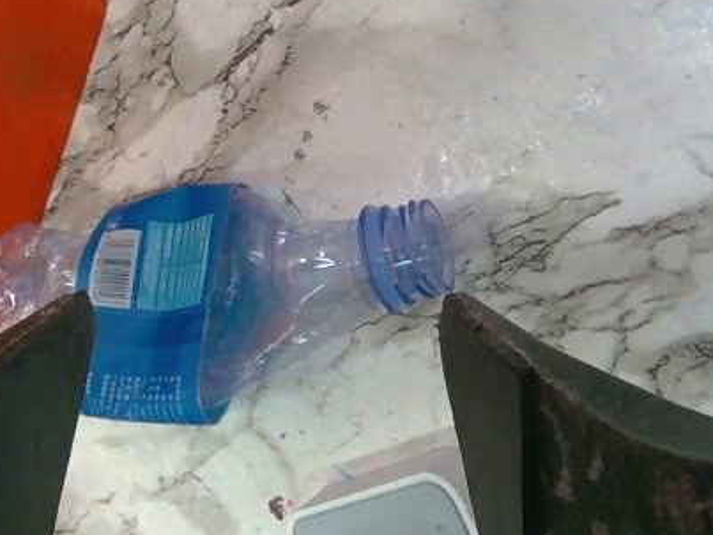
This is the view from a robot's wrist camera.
far object the spot at pixel <75, 23> vs the spot at pixel <478, 326>: The spot at pixel <75, 23>
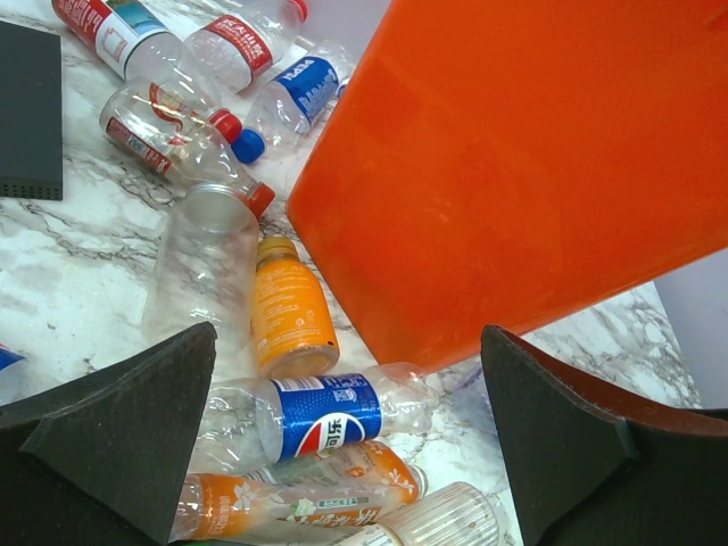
far object the spot at pixel <496, 414> vs the spot at pixel <458, 61>: The spot at pixel <458, 61>
